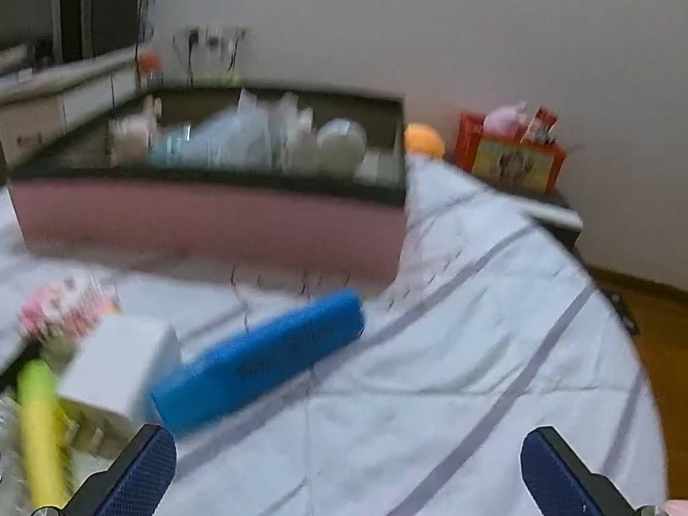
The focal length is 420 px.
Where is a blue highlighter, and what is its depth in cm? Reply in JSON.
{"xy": [236, 372], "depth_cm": 15.9}
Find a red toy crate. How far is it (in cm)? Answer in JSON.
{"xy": [515, 163], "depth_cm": 111.6}
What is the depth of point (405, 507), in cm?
13.4
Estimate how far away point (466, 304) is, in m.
0.223
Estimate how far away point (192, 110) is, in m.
0.384
